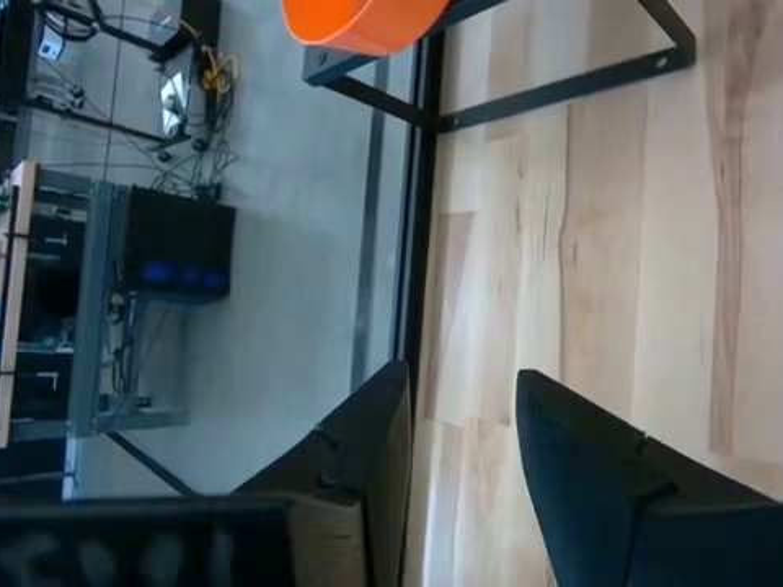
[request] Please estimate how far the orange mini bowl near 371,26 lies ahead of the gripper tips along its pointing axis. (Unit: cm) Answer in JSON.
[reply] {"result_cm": 19.9}
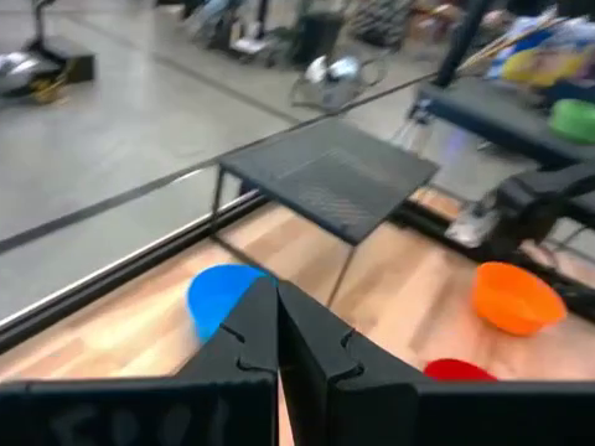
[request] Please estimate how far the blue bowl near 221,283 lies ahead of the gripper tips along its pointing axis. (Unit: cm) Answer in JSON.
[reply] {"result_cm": 33.7}
